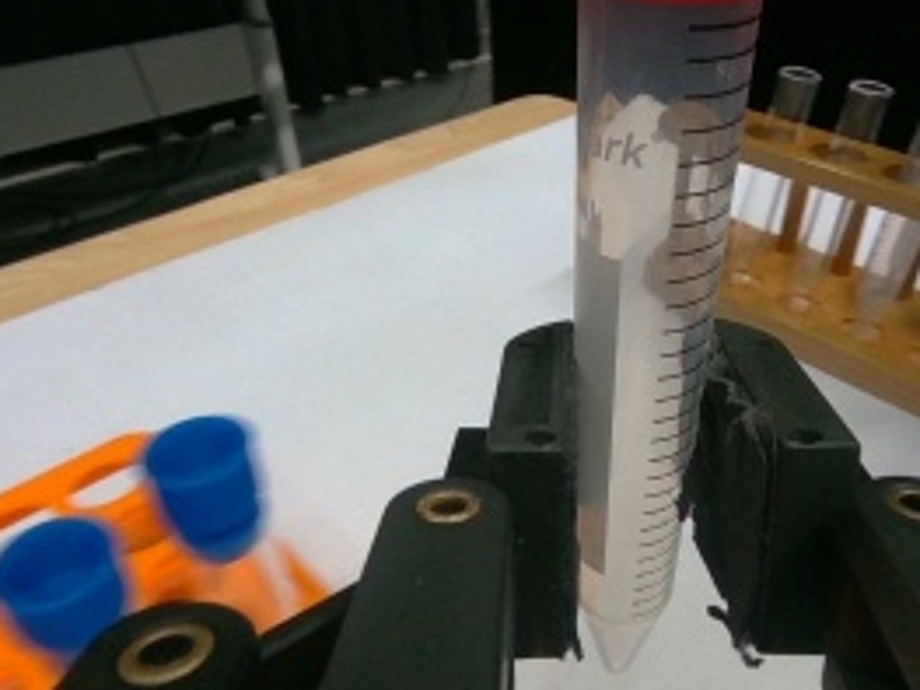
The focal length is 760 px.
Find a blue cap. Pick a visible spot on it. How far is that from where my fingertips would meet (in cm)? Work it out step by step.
Where the fingertips would meet: at (631, 412), depth: about 11.4 cm
Blue cap: at (197, 460), depth: about 11.6 cm
Forward = object depth - fingertip depth = 11.6 - 11.4 = 0.2 cm
Right of the fingertips: about -6.6 cm
Down from the fingertips: about 0.8 cm
Distance = sqrt(forward^2 + right^2 + down^2) = sqrt(0.2^2 + (-6.6)^2 + 0.8^2) = 6.7 cm
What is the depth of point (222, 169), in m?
1.933
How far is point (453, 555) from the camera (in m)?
0.063
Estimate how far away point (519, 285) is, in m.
0.374
